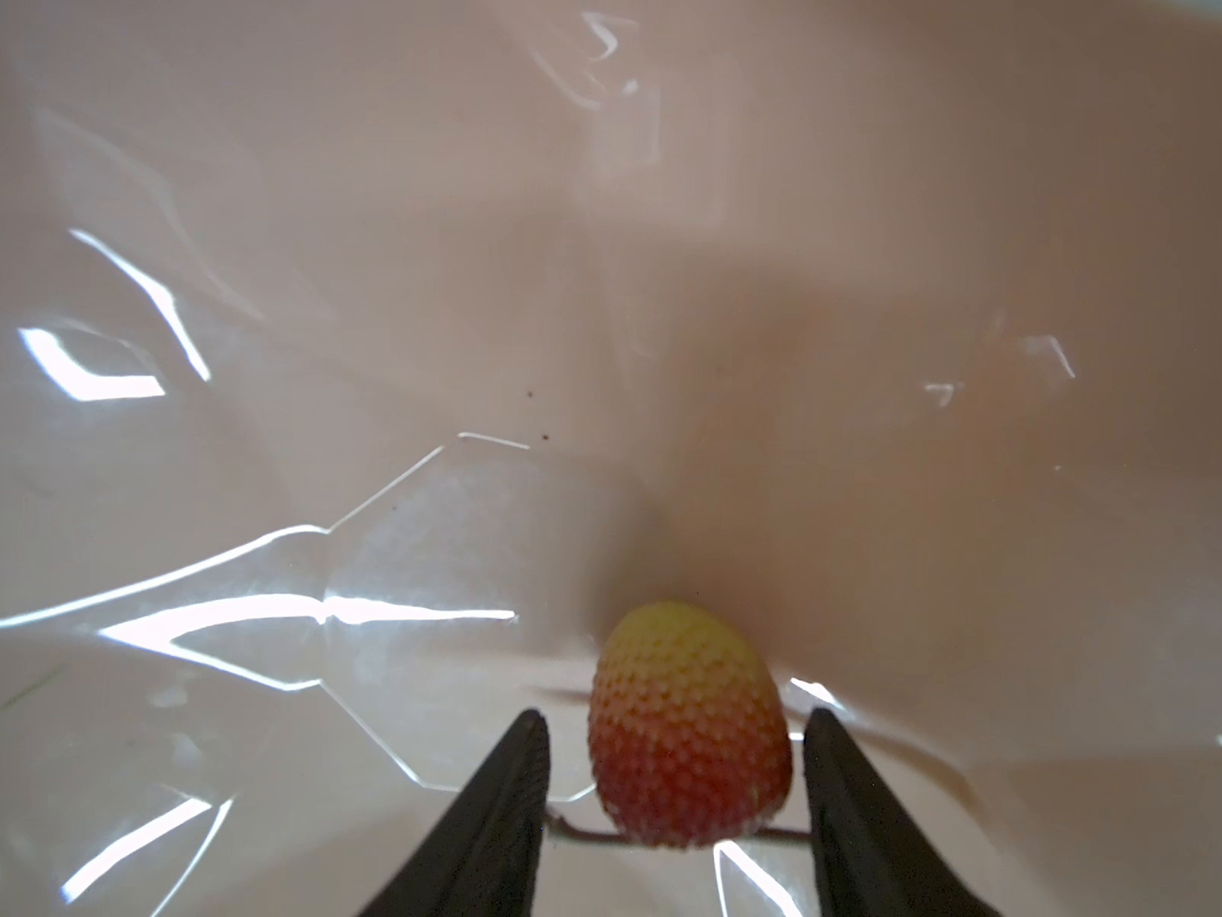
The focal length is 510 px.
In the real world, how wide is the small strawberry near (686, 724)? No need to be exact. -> About 4 centimetres.
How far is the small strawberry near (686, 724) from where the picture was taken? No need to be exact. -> About 9 centimetres.
